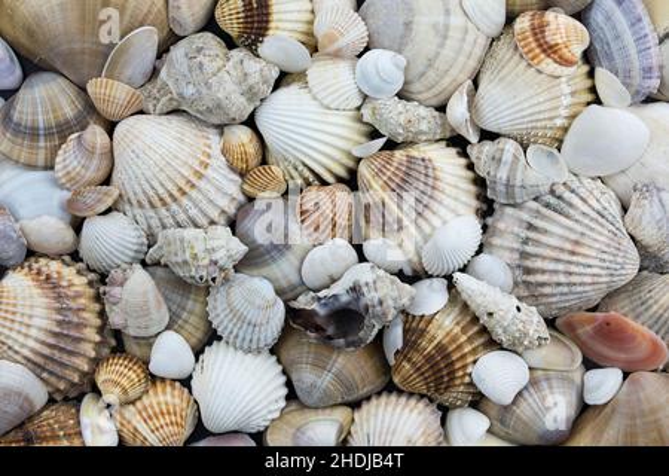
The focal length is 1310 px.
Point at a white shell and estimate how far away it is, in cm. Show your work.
Position in the image: (246, 387)
Endpoints: (194, 372), (283, 406)
Apparent span = sqrt((283 - 194)^2 + (406 - 372)^2) = 95 px
Real span ≈ 3.0 cm
Distance = focal length * real span / apparent span = 1310 * 3.0 / 95 = 41.4 cm
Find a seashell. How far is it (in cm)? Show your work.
Position in the image: (567, 246)
Endpoints: (483, 247), (634, 247)
Apparent span = 634 - 483 = 151 px
Real span ≈ 4.8 cm
Distance = focal length * real span / apparent span = 1310 * 4.8 / 151 = 41.6 cm
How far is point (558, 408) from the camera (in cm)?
40.9
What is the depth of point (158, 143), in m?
0.415
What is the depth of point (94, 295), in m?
0.419
